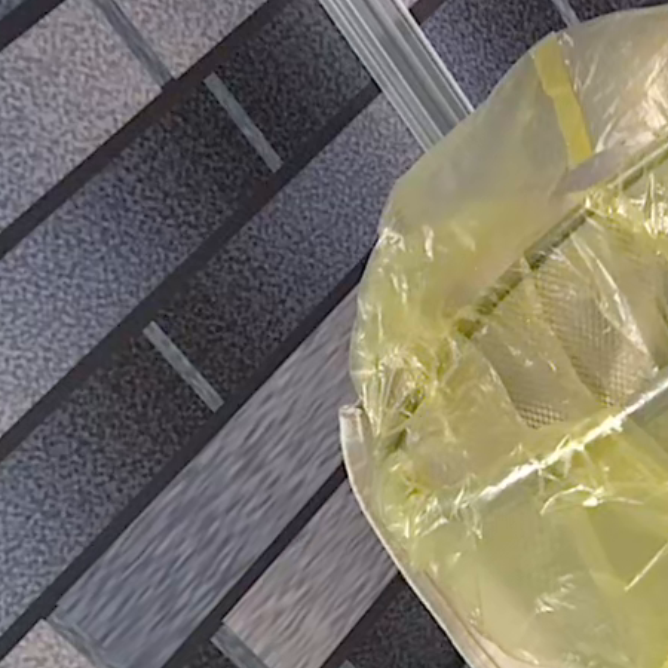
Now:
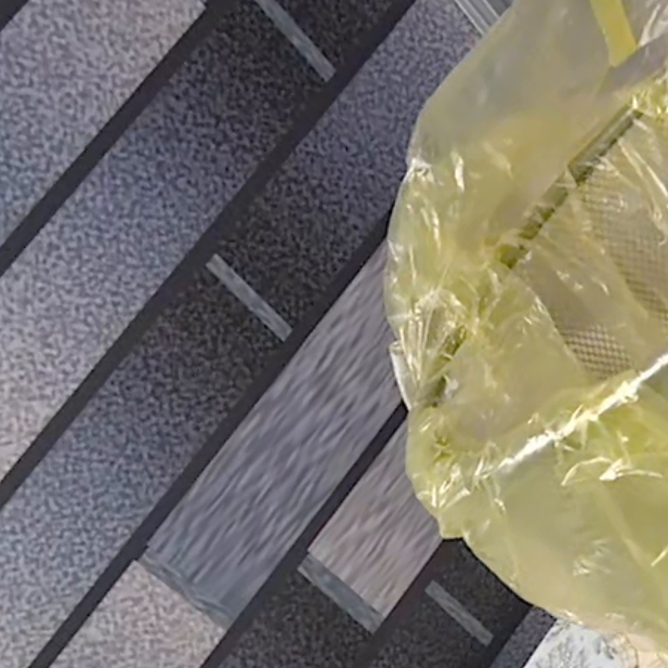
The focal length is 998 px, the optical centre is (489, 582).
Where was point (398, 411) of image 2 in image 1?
[330, 482]
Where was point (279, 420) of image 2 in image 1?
[204, 489]
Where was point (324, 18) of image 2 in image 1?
[275, 115]
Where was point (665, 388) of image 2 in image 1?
[647, 422]
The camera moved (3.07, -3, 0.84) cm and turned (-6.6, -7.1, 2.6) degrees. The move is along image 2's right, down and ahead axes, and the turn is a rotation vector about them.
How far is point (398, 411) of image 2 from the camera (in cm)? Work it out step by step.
In image 1: (330, 482)
Lens distortion: small, but non-square pixels can throw off triangulation
Depth by eye ~ 75.5 cm
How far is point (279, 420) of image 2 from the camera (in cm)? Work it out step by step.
In image 1: (204, 489)
Lens distortion: small, but non-square pixels can throw off triangulation
Depth by eye ~ 71.6 cm
